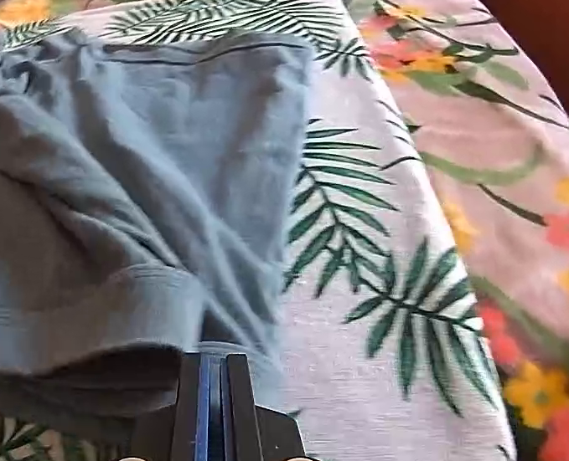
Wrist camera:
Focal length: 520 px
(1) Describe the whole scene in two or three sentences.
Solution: A crumpled grey-blue garment with stitched hems lies on a white cloth printed with green palm-like leaves. Beneath and beside that cloth is pink fabric with a colourful floral pattern. The dark jaws of a gripper reach in from the bottom edge, close to the garment.
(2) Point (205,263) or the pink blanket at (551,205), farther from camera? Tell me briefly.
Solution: The pink blanket at (551,205).
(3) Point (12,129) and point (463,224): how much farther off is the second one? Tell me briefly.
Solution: Roughly 37.3 cm farther from the camera.
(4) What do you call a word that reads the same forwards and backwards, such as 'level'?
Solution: A palindrome
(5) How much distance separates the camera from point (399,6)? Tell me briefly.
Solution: Roughly 112.4 cm from the viewpoint.
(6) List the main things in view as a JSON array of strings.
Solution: ["grey-blue garment", "white cloth with green leaf print", "pink floral fabric", "black gripper jaws"]
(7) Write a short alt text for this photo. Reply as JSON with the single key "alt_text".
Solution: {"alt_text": "A grey-blue garment lying on a white leaf-print cloth over pink floral fabric, with dark gripper jaws at the bottom edge"}
